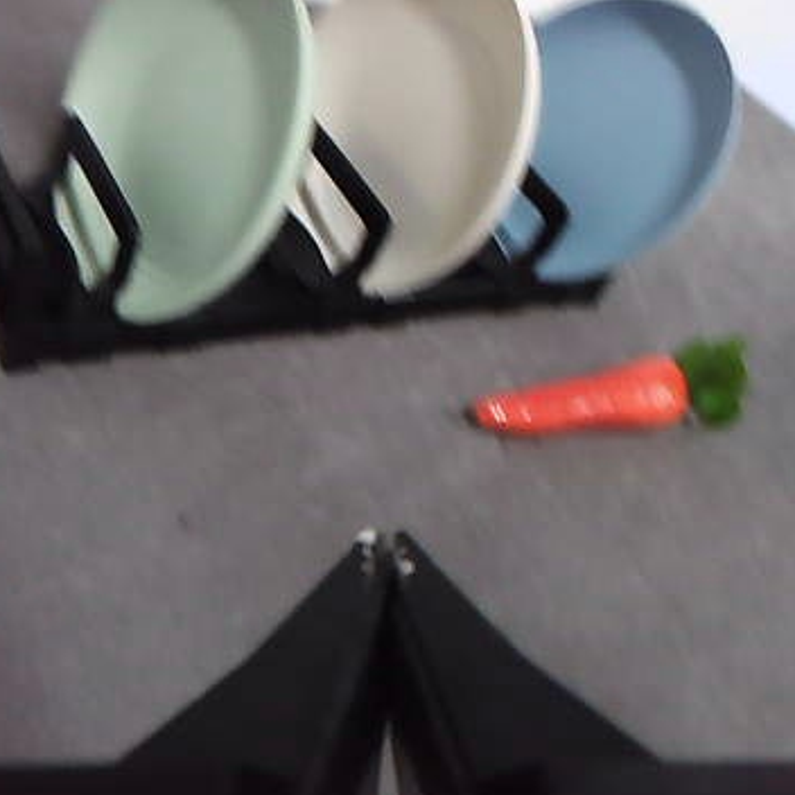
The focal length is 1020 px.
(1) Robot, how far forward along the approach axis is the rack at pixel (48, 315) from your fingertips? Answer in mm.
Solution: 358mm
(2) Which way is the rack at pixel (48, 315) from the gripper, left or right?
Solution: left
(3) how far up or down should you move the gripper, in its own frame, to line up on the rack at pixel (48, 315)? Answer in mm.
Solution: 82mm down
